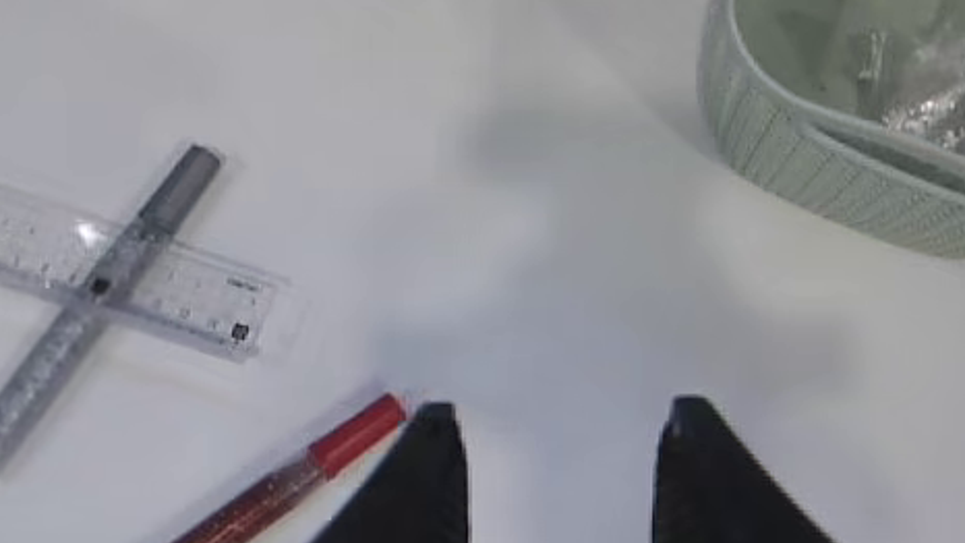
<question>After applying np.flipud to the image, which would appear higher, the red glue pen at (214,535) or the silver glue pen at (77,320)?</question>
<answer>the red glue pen</answer>
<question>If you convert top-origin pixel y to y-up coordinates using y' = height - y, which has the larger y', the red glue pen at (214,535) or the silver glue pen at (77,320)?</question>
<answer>the silver glue pen</answer>
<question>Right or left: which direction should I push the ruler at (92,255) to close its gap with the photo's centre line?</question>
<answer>right</answer>
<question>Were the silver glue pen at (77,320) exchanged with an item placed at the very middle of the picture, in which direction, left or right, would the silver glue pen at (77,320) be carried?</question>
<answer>right</answer>
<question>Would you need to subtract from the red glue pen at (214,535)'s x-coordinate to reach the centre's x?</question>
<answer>no</answer>
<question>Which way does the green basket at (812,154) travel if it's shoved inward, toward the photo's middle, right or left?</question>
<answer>left</answer>
